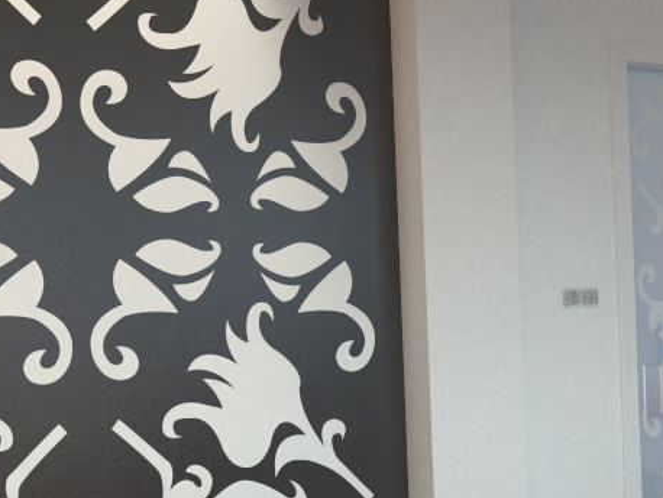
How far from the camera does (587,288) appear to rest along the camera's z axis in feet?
16.9

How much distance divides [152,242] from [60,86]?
59 cm

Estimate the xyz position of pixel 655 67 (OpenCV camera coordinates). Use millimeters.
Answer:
(1373, -770, 5449)

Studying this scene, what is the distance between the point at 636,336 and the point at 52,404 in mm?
2379

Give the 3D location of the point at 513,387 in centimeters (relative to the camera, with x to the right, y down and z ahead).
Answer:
(68, 52, 475)

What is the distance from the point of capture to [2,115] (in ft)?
14.0

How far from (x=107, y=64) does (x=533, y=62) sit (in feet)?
5.59

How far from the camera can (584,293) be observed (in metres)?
5.14

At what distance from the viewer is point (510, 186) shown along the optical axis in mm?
4815

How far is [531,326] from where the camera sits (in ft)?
16.5

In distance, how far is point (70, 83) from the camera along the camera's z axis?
14.4 feet

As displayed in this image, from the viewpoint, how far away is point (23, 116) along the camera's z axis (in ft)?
14.1

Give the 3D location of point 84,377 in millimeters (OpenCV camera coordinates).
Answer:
(-815, 427, 4305)

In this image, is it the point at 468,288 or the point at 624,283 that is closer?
the point at 468,288

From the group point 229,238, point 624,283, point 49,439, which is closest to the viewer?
point 49,439

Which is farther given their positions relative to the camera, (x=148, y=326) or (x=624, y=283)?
(x=624, y=283)

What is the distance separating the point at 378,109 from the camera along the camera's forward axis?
4.84 metres

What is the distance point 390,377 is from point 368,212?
0.62 meters

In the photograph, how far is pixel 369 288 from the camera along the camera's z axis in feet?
15.6

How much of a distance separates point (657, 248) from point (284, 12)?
1912mm

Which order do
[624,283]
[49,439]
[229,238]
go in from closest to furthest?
1. [49,439]
2. [229,238]
3. [624,283]

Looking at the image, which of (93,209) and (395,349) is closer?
(93,209)

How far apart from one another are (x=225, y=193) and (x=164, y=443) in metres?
0.90
